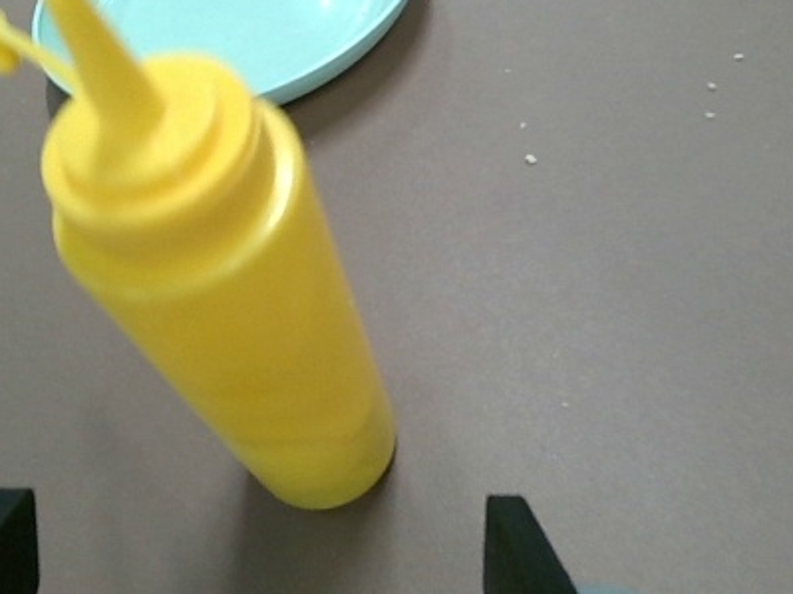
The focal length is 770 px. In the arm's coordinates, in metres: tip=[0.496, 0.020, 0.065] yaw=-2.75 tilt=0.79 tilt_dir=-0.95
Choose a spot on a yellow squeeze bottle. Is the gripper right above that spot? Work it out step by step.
Yellow squeeze bottle: at (187, 213)
Going straight down, the gripper lands at: (337, 584)
Error right in the image ≈ 0.009 m (measured in the arm's xy plane; from this camera angle, the point appears left of the landing spot)
Error up in the image ≈ 0.021 m
Image right, in the arm's axes = (cos(yaw), sin(yaw)) = (cos(-2.75), sin(-2.75)) = (-0.924, -0.382)
Image up, in the arm's axes = (-sin(yaw), cos(yaw)) = (0.382, -0.924)
Move = error right * image right + error up * image up = 0.009 * (-0.924, -0.382) + 0.021 * (0.382, -0.924) = (0.000, -0.023) m
Goal = tip + move = (0.496, 0.020) + (0.000, -0.023) = (0.496, -0.003) m
Distance to move = sqrt(0.000^2 + (-0.023)^2) = 0.023 m
Lined up (within 0.02 m)? 0.023 >= 0.02, so no
